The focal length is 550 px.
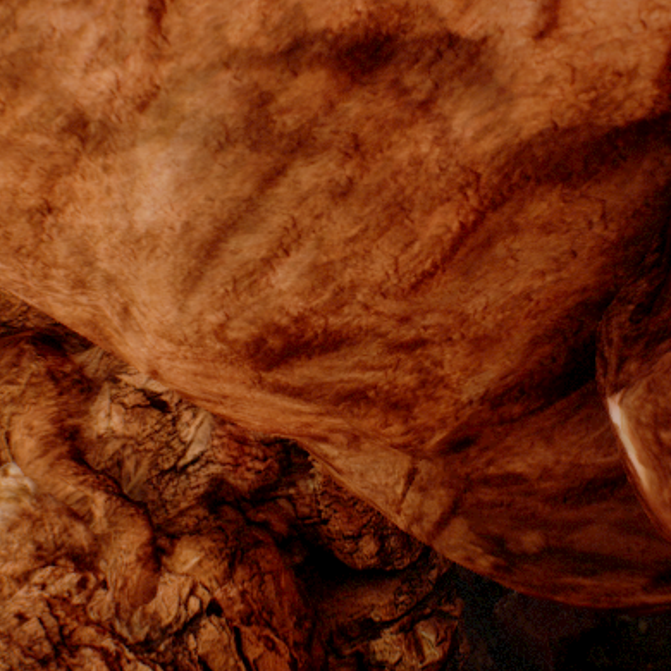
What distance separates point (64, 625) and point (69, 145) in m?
9.84

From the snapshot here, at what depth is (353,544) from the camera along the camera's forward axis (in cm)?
1482

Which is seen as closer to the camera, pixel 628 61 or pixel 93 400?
pixel 628 61

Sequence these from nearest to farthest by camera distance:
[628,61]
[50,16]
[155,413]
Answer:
1. [628,61]
2. [50,16]
3. [155,413]

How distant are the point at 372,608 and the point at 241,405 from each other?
33.7 feet

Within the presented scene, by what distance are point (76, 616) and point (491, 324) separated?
1054 centimetres

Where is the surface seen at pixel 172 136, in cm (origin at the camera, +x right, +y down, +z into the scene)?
(-137, -173, 479)

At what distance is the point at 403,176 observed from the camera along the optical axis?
429 cm

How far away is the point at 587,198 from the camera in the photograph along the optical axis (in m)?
3.99

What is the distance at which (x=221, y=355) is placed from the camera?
6.00 m

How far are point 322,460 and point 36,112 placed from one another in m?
6.27

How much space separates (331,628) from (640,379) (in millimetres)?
13798

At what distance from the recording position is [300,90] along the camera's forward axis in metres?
4.30

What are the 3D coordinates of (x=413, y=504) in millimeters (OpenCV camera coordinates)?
(1237, 2524, 8555)

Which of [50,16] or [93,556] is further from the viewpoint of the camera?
[93,556]

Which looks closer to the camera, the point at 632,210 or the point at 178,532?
the point at 632,210

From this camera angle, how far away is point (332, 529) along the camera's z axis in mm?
14670

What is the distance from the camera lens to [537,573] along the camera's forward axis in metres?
8.38

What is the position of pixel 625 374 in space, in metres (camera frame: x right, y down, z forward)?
(2.31, 0.30, 4.16)

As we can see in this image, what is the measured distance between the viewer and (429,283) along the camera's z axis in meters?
4.63

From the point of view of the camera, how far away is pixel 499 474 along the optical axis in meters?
6.97

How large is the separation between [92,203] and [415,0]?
351cm

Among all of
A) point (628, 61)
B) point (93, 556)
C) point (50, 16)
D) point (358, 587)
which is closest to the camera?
point (628, 61)
